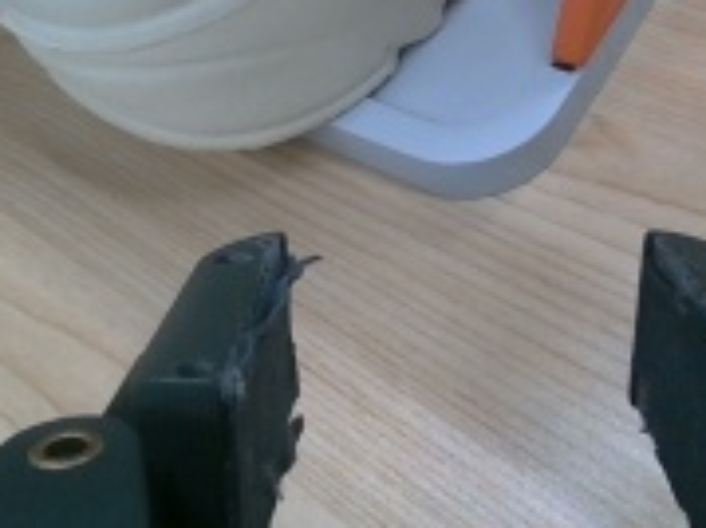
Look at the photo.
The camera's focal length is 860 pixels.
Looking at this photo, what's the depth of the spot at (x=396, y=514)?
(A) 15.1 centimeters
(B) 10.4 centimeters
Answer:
(A)
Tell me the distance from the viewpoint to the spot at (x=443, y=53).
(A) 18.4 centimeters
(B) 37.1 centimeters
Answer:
(A)
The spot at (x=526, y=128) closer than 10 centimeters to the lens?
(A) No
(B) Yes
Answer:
(A)
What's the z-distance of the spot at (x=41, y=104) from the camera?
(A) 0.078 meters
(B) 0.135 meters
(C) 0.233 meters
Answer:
(C)
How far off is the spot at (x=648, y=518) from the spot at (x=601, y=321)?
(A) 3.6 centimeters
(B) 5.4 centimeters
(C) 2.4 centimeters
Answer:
(A)
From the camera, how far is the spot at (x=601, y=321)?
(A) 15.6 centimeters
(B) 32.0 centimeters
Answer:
(A)
